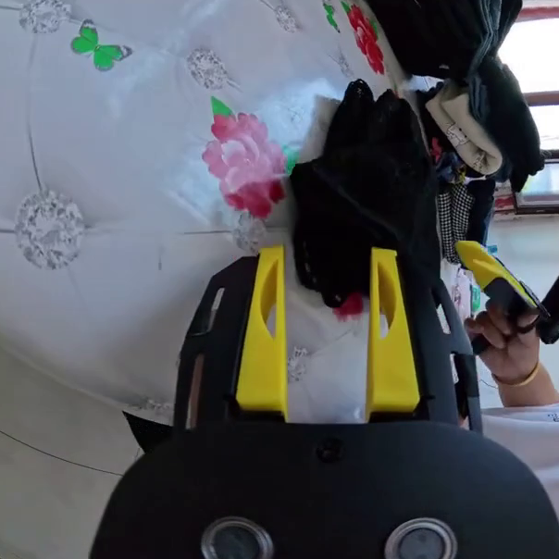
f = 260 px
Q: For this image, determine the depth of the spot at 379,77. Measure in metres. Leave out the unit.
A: 0.354
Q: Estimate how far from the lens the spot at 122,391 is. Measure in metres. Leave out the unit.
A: 0.128
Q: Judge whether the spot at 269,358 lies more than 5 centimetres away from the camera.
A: Yes.
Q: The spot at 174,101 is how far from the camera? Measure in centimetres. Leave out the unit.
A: 13.3
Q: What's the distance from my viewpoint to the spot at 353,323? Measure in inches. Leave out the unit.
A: 11.5
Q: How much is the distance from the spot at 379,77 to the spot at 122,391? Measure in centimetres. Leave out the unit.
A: 54.7
